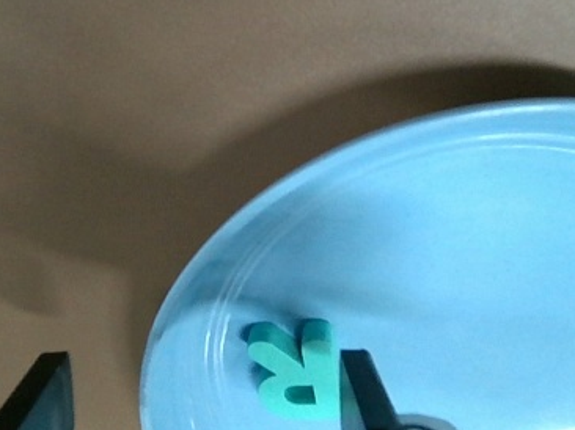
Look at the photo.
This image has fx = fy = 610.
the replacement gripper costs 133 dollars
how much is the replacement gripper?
it costs 133 dollars.
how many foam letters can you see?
there's just one foam letter.
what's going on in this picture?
a teal letter r is sitting on a light blue plate on a brownish surface, with dark gripper fingers at the bottom edge.
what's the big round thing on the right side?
a light blue plate
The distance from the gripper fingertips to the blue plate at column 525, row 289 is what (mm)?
93 mm.
